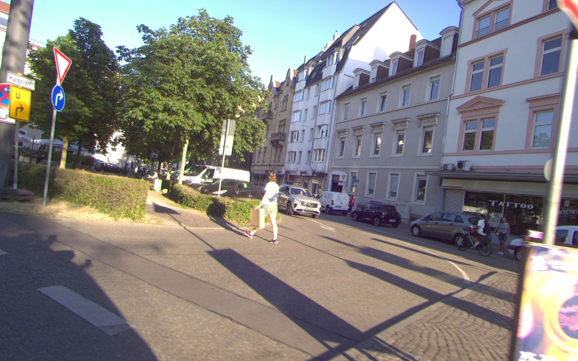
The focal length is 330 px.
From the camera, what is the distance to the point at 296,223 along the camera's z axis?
14681mm

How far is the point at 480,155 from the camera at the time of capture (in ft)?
65.6

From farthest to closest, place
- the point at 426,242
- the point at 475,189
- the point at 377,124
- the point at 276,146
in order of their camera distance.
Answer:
the point at 276,146 → the point at 377,124 → the point at 475,189 → the point at 426,242

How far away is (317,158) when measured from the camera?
38722 mm

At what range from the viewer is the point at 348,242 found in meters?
10.9

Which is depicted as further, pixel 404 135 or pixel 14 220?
pixel 404 135

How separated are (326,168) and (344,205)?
10.6 meters

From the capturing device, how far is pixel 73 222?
291 inches

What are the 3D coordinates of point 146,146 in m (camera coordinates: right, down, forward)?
(-9.57, -2.16, 22.66)

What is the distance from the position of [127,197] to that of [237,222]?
3849 mm

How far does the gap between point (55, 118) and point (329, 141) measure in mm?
25035

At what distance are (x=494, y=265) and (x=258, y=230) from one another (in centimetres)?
831

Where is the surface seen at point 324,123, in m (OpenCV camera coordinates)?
(4.07, -6.28, 37.98)

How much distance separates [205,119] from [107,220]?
1163cm

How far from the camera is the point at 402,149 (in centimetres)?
2620

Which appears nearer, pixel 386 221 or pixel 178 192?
pixel 178 192

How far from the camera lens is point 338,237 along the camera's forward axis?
11.9m

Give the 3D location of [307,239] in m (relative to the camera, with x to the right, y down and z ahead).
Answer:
(0.56, 1.72, 9.90)

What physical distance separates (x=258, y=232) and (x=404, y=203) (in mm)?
19499

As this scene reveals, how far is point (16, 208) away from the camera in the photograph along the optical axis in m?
7.69

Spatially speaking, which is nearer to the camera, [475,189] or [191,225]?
[191,225]

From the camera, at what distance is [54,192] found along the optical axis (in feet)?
32.7

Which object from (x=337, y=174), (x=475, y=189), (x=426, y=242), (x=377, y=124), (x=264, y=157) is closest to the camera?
(x=426, y=242)
